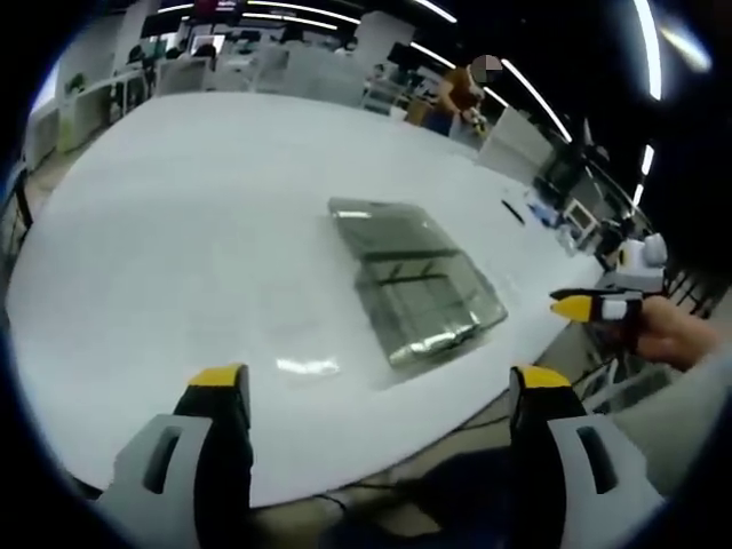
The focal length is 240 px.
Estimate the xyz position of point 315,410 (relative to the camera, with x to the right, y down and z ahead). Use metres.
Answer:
(-0.051, 0.120, 0.173)

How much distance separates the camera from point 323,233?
31.8cm

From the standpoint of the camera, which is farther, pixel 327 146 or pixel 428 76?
pixel 428 76

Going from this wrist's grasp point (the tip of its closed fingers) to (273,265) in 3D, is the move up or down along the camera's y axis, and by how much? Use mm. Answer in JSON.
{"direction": "up", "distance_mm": 51}

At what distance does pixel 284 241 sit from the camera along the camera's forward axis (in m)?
0.283

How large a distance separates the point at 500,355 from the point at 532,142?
1447 millimetres

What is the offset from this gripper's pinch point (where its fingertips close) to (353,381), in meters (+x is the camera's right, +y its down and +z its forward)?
(-0.018, 0.054, 0.079)

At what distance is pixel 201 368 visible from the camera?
0.502 feet

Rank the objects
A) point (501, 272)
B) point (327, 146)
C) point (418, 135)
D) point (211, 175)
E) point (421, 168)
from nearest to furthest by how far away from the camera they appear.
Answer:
1. point (211, 175)
2. point (501, 272)
3. point (327, 146)
4. point (421, 168)
5. point (418, 135)

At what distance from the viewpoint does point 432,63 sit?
3309 mm

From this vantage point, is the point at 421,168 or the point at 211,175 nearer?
the point at 211,175

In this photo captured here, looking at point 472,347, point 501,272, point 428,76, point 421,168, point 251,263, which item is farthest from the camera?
point 428,76

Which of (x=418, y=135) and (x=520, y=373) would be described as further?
(x=418, y=135)

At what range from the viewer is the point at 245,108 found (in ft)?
1.900

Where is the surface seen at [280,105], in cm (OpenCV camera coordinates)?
(-34.0, -57.0, 68.0)

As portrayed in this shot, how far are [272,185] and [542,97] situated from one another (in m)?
5.287

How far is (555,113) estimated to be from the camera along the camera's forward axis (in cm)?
317.4

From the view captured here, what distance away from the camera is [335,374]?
20.2 centimetres

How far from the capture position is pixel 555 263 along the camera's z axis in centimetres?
62.0

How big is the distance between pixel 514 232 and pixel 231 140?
759mm

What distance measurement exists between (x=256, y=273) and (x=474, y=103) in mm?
1792

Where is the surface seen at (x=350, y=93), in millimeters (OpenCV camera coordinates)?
(-142, -942, 1080)

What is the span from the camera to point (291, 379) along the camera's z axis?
184mm

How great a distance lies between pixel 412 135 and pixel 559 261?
777mm

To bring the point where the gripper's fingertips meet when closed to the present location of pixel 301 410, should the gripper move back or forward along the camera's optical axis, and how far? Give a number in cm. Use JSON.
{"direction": "forward", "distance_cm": 4.4}

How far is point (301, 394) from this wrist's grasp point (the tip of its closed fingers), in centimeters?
9.9

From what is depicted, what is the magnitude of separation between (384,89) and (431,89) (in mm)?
2033
